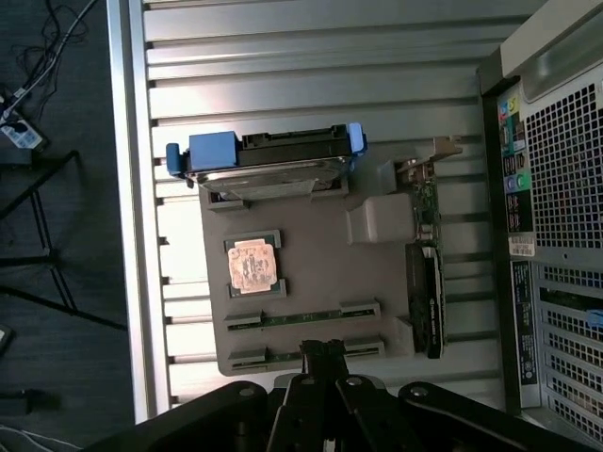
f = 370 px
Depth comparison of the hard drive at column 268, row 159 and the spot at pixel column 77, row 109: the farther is the spot at pixel column 77, row 109.
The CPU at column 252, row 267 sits 34.7 centimeters from the camera.
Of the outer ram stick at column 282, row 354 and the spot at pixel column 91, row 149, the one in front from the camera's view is the outer ram stick at column 282, row 354.
